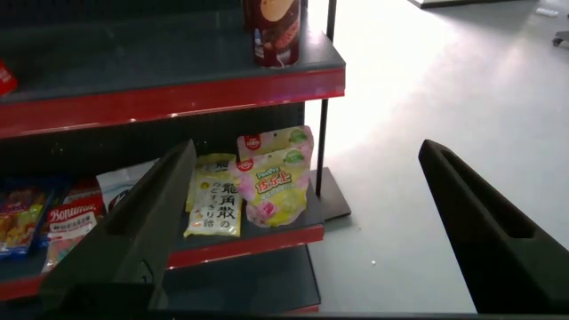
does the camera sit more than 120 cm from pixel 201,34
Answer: no
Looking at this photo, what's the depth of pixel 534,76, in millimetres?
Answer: 2411 mm
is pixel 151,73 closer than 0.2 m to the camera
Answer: no
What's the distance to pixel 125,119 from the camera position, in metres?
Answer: 0.386 m
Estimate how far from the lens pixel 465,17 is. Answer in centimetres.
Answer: 311.5 cm
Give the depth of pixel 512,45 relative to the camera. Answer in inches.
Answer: 107.3 in
